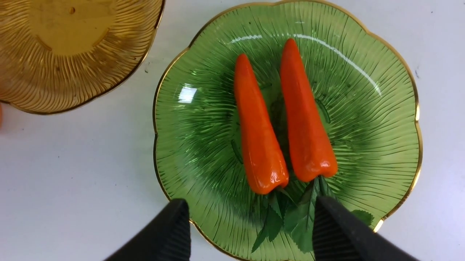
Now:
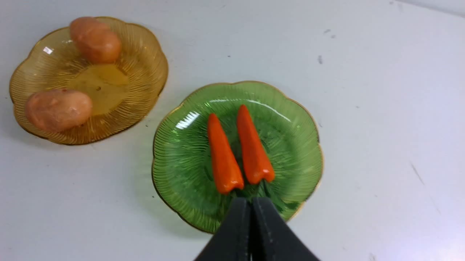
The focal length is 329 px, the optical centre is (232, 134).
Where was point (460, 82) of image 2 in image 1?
out of view
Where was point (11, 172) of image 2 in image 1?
out of view
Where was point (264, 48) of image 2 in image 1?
out of view
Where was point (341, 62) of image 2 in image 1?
out of view
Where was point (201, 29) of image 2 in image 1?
out of view
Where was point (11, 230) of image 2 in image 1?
out of view
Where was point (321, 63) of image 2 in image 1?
out of view
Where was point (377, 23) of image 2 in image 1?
out of view
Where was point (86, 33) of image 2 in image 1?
out of view
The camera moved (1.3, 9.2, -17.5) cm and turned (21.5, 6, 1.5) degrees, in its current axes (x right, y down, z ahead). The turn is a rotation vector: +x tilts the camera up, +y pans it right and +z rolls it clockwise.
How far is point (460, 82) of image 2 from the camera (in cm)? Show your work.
Same point in image 1: out of view, so can't triangulate
Estimated depth ≈ 57.5 cm
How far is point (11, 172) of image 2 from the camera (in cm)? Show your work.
Same point in image 1: out of view, so can't triangulate
Estimated depth ≈ 47.8 cm
